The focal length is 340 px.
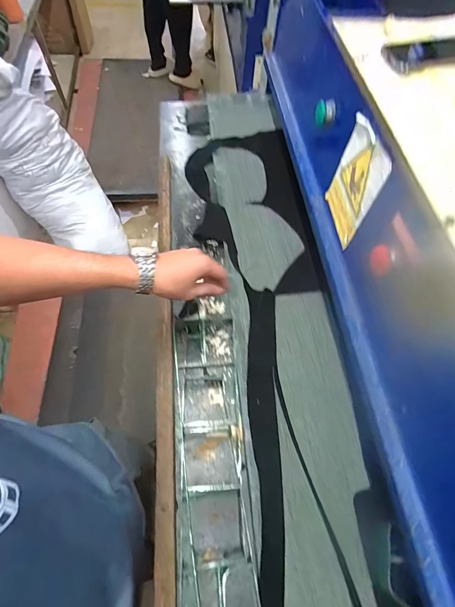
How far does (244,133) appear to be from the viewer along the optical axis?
3.040 feet

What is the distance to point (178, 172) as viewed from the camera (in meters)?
0.883

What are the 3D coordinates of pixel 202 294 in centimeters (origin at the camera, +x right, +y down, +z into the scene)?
(-3.8, -1.3, 51.5)

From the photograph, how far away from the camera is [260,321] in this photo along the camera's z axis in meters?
0.628

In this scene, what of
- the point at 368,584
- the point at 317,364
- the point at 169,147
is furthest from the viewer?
the point at 169,147

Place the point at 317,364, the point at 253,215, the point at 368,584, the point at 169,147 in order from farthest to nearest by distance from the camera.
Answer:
the point at 169,147 > the point at 253,215 > the point at 317,364 > the point at 368,584

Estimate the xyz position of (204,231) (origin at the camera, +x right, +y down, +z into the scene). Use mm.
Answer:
(-52, -162, 761)

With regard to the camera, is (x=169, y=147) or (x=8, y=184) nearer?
(x=169, y=147)

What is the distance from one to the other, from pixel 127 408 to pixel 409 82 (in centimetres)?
135.2

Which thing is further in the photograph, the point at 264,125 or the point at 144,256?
the point at 264,125

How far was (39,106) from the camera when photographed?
144.6cm

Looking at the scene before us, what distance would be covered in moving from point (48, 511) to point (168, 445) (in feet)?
0.910

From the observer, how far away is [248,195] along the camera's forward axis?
79.8 cm

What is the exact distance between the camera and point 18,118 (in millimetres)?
1327

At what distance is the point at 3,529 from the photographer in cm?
21.3

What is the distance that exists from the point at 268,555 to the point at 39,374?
1.343 m

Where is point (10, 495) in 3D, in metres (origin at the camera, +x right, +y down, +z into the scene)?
(-0.148, 0.131, 0.226)

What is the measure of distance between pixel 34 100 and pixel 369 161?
5.005 ft

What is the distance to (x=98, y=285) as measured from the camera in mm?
440

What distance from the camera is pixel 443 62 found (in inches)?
22.42

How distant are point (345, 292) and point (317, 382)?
0.524 feet

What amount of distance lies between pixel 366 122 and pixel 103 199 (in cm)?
156.5

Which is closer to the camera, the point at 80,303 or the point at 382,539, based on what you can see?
the point at 382,539
